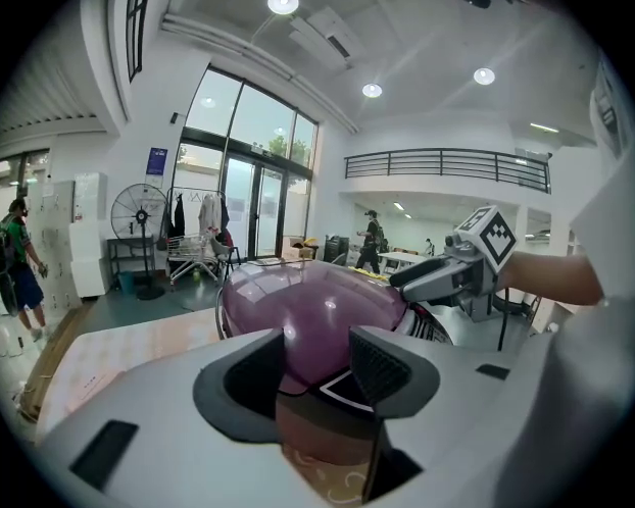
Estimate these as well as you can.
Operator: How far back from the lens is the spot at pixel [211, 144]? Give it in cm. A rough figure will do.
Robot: 232 centimeters
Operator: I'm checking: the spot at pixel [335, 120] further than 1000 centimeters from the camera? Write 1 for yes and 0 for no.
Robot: 0
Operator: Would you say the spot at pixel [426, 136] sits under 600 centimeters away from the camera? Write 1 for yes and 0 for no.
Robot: 1
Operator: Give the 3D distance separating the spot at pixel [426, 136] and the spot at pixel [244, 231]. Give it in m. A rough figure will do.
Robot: 5.71 meters
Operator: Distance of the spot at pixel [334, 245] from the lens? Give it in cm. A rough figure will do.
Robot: 434 centimeters
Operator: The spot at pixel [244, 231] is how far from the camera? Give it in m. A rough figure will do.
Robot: 3.38 meters
